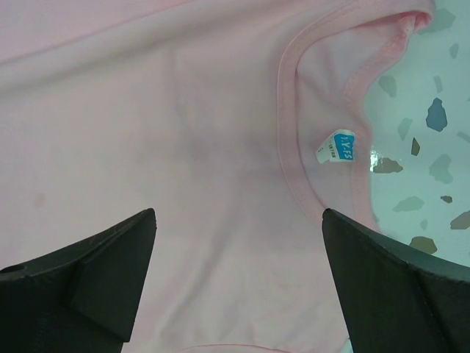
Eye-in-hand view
<question>Imagine arms parked at each side of the frame. Which arm, left or right, would need to stretch more to reach the small blue label near (338,147)?</question>
<answer>left</answer>
<question>Is there more horizontal room between the small blue label near (338,147) and the left edge of the photo than between it and the right edge?</question>
<answer>yes</answer>
